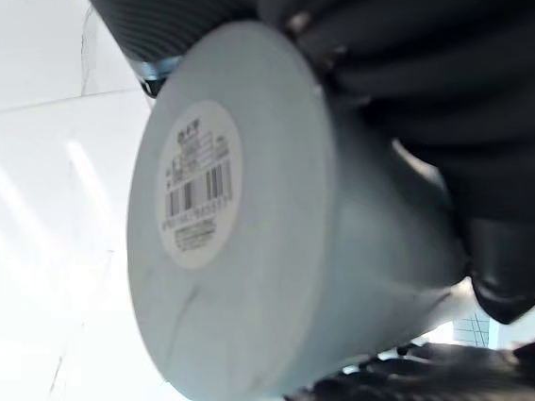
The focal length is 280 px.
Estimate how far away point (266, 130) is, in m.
0.06
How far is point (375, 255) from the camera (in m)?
0.06
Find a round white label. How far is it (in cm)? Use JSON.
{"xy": [202, 159], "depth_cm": 7.7}
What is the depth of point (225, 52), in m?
0.07
